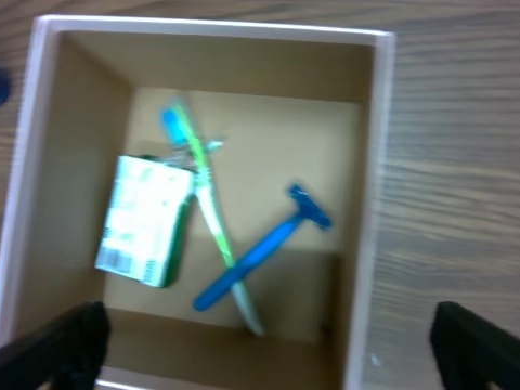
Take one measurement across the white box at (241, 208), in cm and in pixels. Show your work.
Real size ≈ 19.0 cm
Opposite edges: (9, 187), (375, 221)
Size in pixels = √((375 − 9)² + (221 − 187)²) = 368 px
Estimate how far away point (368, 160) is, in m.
0.166
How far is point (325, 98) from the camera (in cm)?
26.9
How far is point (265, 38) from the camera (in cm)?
18.7
